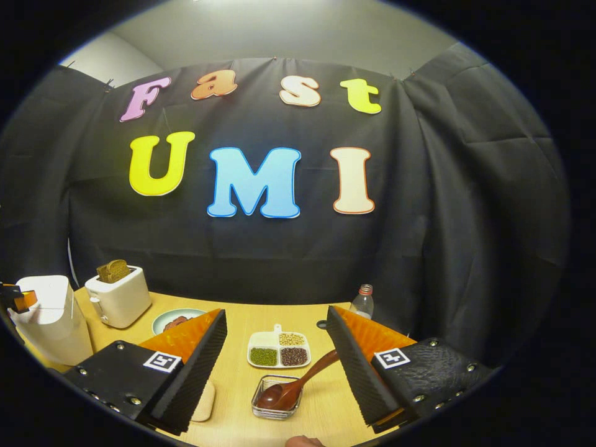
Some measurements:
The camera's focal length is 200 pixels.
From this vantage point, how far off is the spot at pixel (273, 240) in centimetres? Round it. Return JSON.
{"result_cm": 69}

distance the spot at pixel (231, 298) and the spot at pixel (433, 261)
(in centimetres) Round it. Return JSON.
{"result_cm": 76}

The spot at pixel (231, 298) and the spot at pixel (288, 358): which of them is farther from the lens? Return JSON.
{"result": "spot at pixel (231, 298)"}

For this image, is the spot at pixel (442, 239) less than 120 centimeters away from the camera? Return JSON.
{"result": true}

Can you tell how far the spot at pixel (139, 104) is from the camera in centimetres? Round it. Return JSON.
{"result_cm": 58}

